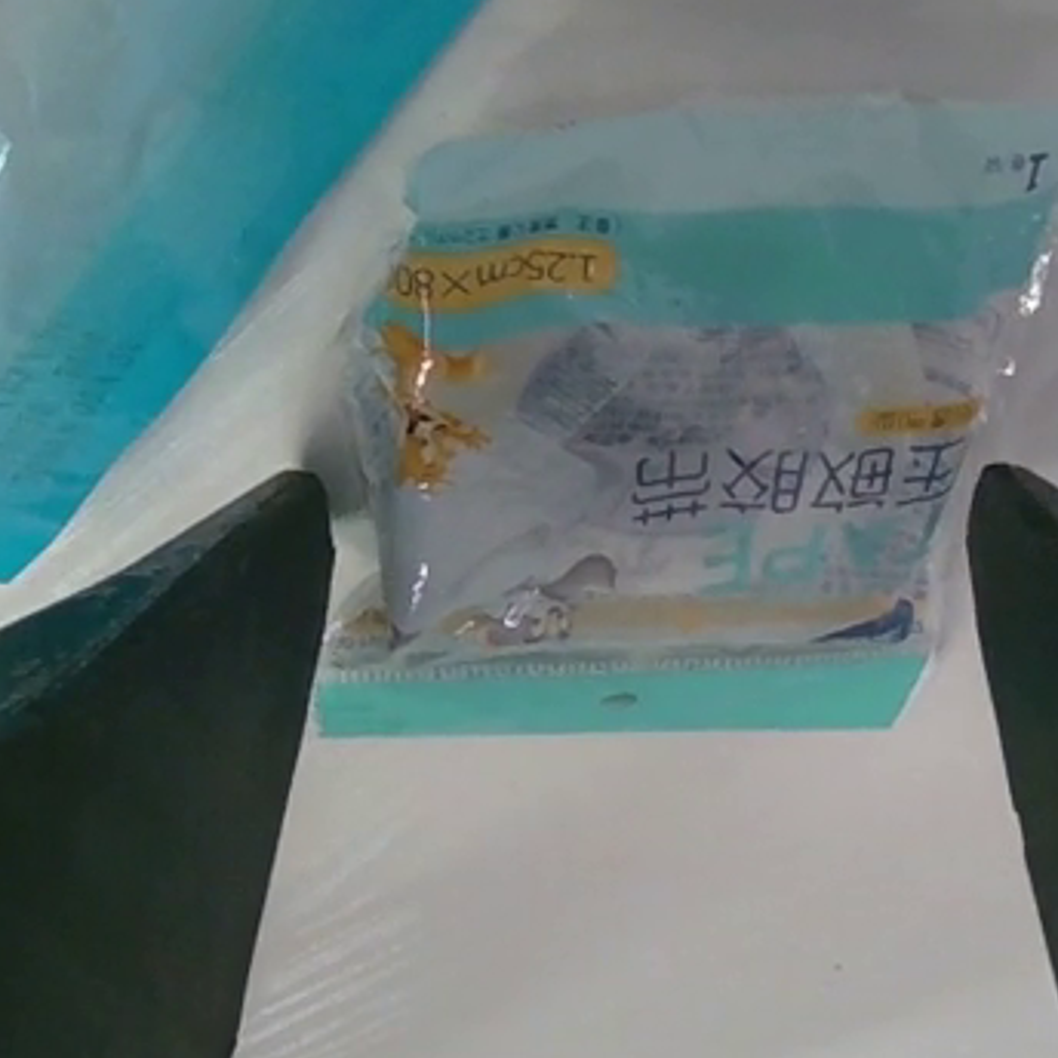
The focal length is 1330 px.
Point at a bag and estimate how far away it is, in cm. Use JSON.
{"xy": [702, 306], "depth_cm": 12.3}
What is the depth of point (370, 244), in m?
0.13
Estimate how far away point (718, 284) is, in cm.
12.2
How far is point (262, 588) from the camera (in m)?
0.12
